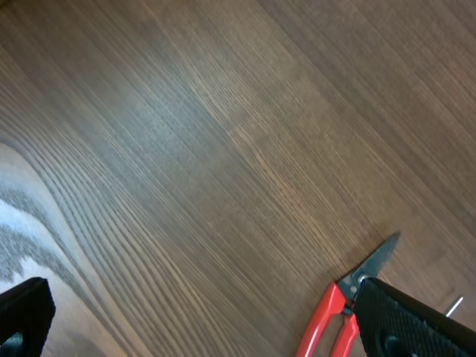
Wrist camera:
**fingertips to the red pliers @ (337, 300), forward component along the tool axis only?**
153mm or so.

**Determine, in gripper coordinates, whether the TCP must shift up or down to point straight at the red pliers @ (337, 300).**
It's down.

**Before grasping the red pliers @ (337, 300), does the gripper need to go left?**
no

